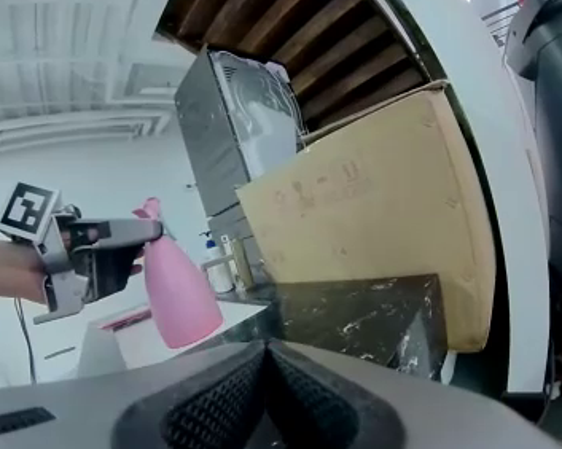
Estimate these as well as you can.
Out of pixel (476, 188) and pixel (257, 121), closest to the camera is pixel (476, 188).
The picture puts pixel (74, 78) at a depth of 156.6 cm.
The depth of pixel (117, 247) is 25.3 cm.
